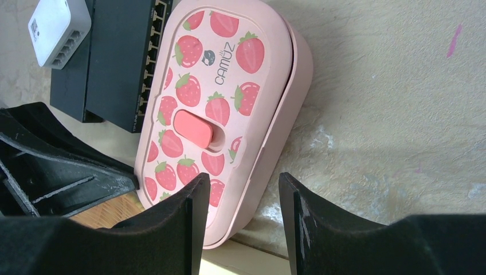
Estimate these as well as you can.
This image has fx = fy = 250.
The left/right gap between the gripper fingers and the pink lunch box at <233, 74> measures 7 mm left.
Counting only the direction the gripper points, the pink lunch box at <233, 74> is ahead of the jaw tips by 57 mm.
